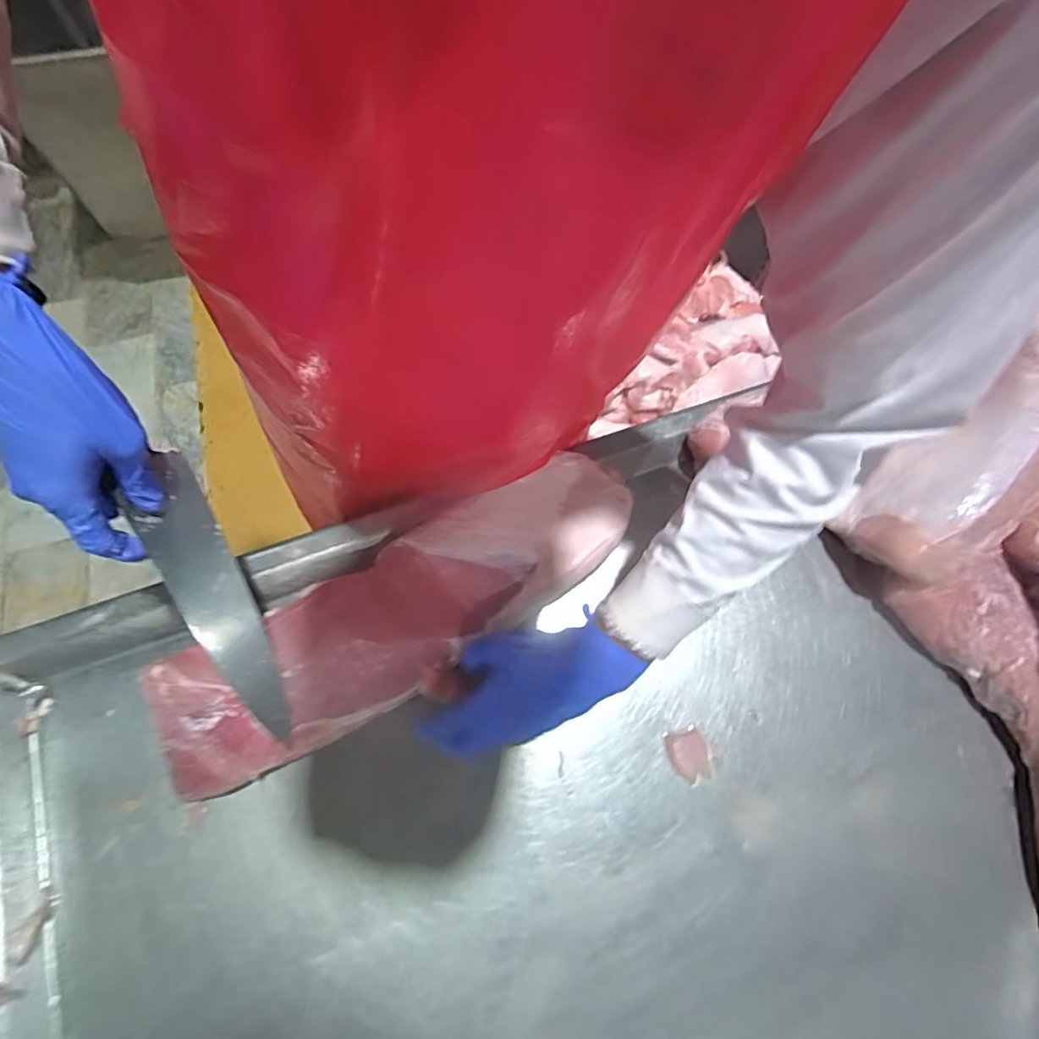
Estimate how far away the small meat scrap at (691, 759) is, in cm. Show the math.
Edge pixels: (678, 730), (700, 783)
True size: about 5.4 cm
Apparent size = sqrt((700 - 678)^2 + (783 - 730)^2) = 57 px
Focal length: about 540 px
Distance = focal length * true size / apparent size = 540 * 5.4 / 57 = 51.2 cm
